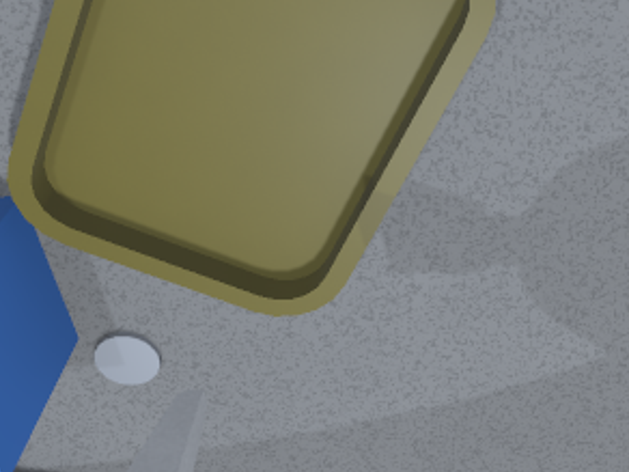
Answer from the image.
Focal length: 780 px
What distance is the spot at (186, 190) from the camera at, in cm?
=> 20.6 centimetres.
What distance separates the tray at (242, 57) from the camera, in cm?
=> 18.3 centimetres.
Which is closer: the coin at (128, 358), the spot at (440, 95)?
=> The spot at (440, 95).
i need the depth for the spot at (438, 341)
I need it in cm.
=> 23.3 centimetres.
